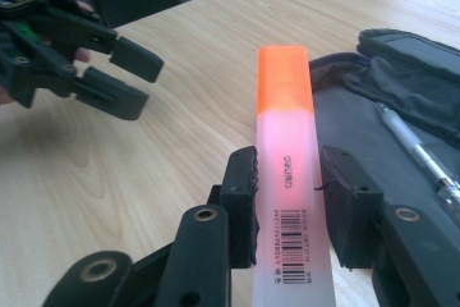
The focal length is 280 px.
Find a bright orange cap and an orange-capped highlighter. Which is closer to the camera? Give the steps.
Bright orange cap: at (285, 94), depth ≈ 11.0 cm
Orange-capped highlighter: at (293, 269), depth ≈ 7.7 cm
Compare the depths: 7.7 < 11.0
Closer: orange-capped highlighter
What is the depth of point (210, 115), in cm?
25.7
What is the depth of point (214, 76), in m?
0.297
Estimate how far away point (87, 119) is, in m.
0.263
